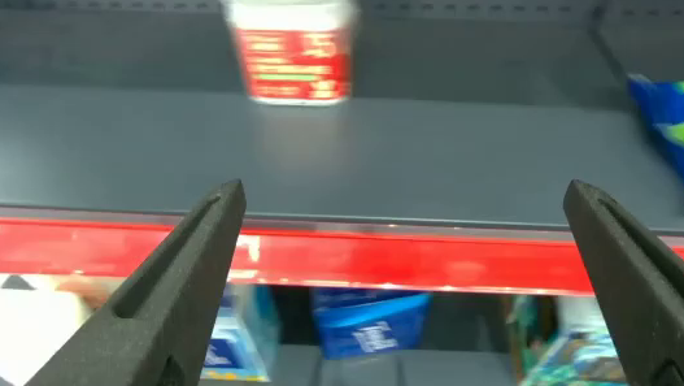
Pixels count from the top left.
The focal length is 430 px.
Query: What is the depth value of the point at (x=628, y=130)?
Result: 34.2 cm
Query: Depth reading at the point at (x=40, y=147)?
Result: 34.6 cm
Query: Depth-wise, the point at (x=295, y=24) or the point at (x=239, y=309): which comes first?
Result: the point at (x=295, y=24)
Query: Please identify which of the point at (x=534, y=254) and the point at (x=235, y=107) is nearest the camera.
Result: the point at (x=534, y=254)
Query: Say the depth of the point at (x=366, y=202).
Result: 29.5 cm
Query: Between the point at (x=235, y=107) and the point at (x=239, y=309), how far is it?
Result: 23.9 cm
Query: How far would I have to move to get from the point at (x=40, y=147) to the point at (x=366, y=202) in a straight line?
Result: 25.7 cm
